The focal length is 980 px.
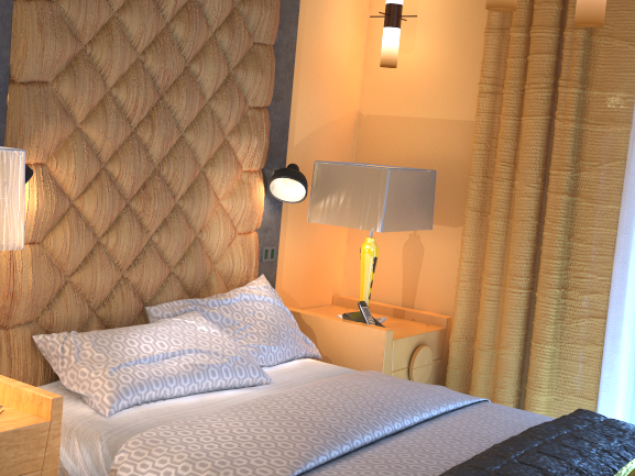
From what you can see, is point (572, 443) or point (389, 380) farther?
point (389, 380)

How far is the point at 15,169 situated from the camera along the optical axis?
2782 mm

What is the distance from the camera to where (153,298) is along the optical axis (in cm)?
409

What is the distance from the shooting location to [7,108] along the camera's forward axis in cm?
336

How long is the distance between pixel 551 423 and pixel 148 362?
1.46 meters

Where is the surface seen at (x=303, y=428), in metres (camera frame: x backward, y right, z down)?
(-3.16, -0.05, 0.61)

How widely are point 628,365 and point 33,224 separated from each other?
2698 millimetres

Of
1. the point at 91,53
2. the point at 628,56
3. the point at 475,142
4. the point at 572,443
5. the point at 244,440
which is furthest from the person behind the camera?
the point at 475,142

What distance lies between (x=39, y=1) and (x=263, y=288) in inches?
66.4

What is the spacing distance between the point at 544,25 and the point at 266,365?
6.57ft

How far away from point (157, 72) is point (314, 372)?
1441 mm

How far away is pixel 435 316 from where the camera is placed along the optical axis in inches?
199

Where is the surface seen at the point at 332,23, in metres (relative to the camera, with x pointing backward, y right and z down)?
(-5.05, 0.08, -1.11)

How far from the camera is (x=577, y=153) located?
4556mm

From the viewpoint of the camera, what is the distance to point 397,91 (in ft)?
17.1

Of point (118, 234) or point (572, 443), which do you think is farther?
point (118, 234)

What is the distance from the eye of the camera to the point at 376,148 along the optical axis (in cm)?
530

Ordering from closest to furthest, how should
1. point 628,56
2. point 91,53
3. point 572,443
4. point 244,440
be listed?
point 244,440, point 572,443, point 91,53, point 628,56

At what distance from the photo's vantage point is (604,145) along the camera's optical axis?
4.47 metres

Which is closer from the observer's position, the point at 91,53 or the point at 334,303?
the point at 91,53

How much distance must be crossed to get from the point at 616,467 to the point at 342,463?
88 cm

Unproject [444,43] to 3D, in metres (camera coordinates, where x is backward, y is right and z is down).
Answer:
(-5.06, 0.65, -1.00)

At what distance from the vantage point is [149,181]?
13.0 ft
